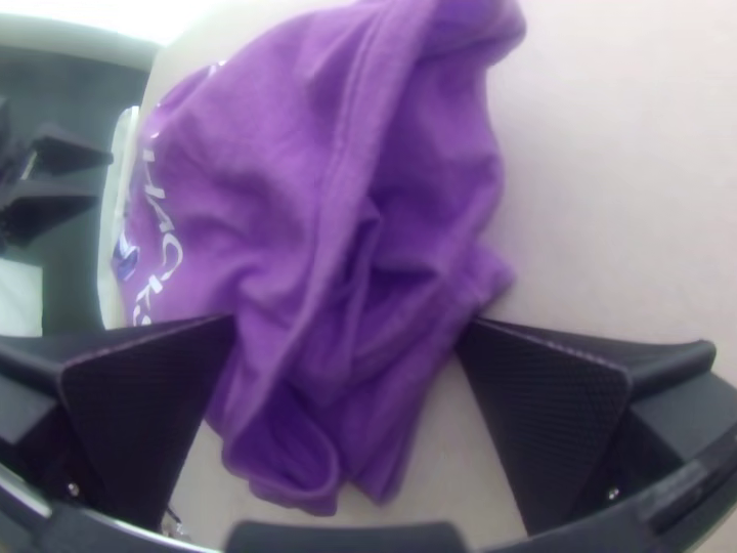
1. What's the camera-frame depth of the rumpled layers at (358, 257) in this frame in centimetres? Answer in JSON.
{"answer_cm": 8.2}
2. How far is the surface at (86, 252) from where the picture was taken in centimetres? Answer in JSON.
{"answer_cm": 96.1}
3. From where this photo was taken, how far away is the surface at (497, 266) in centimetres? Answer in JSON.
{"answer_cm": 10.5}
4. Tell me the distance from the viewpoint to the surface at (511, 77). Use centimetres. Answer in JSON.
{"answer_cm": 10.1}
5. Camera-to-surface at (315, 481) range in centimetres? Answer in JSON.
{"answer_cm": 12.2}
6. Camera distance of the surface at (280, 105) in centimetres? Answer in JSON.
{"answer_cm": 8.3}
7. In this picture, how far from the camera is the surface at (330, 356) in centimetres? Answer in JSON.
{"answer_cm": 9.0}
